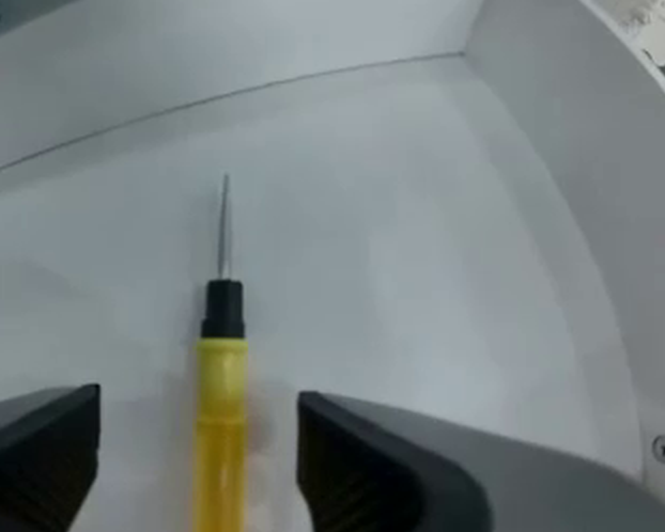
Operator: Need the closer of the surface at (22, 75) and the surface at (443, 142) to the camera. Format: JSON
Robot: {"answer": "surface at (22, 75)"}
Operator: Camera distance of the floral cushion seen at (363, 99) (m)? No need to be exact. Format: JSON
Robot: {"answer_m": null}
